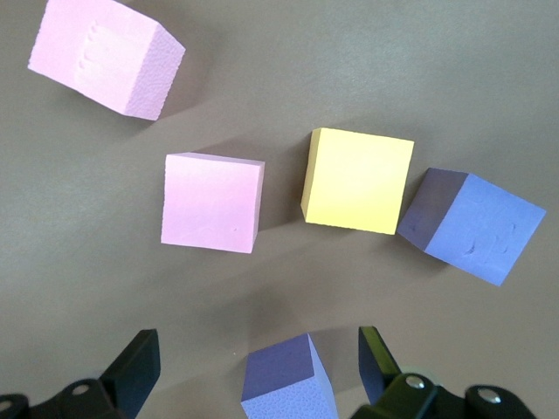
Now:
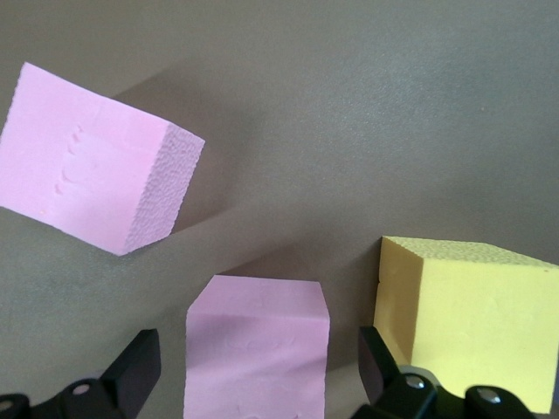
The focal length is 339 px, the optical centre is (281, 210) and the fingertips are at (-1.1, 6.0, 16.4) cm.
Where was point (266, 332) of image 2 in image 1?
[218, 172]
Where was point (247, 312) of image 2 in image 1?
[207, 160]
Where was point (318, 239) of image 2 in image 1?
[265, 129]
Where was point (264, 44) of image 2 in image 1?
out of view
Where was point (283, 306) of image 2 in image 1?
[232, 162]
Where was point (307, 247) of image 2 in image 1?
[257, 135]
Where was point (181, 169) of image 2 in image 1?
[166, 66]
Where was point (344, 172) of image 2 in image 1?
[288, 79]
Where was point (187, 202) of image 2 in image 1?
[171, 95]
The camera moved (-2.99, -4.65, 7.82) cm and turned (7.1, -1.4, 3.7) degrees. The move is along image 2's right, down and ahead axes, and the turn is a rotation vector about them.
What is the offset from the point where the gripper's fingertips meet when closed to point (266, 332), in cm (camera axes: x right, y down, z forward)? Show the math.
Same point in image 1: (218, 172)
Lens distortion: small
With the camera's turn undone = (218, 172) rotated by (-7.1, 1.4, -3.7) degrees = (226, 218)
Shift in y = 218 − 332 = -114 px
Pixels from centre = 218 − 210 = 8 px
Depth = (focal length × move down − pixels from centre × move ahead) / shift = (339 × (-4.65) − 8 × 7.82) / (-114) = (-1576.35 − 62.56) / (-114) = -1638.91 / (-114) = 14.4 cm
Right of the camera = (x − centre x) × depth / focal length = (266 − 281) × 14.4 / 339 = -0.6 cm
Down from the camera = (y − centre y) × depth / focal length = (332 − 210) × 14.4 / 339 = 5.2 cm
From the fingertips = (right, down, depth) − fingertips = (-0.6, 5.2, 14.4) − (-1.1, 6.0, 16.4) = (0.5, -0.8, -2.0) cm
Between the fingers? maybe
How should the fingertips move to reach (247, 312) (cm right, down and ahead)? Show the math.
Same point in image 1: (207, 160)
Lens distortion: small
With the camera's turn undone = (207, 160) rotated by (-7.1, 1.4, -3.7) degrees = (215, 207)
Shift in y = 207 − 312 = -105 px
Pixels from centre = 207 − 210 = -3 px
Depth = (focal length × move down − pixels from centre × move ahead) / shift = (339 × (-4.65) − (-3) × 7.82) / (-105) = (-1576.35 − (-23.46)) / (-105) = -1552.89 / (-105) = 14.8 cm
Right of the camera = (x − centre x) × depth / focal length = (247 − 281) × 14.8 / 339 = -1.5 cm
Down from the camera = (y − centre y) × depth / focal length = (312 − 210) × 14.8 / 339 = 4.5 cm
From the fingertips = (right, down, depth) − fingertips = (-1.5, 4.5, 14.8) − (-1.1, 6.0, 16.4) = (-0.4, -1.5, -1.6) cm
Between the fingers? maybe
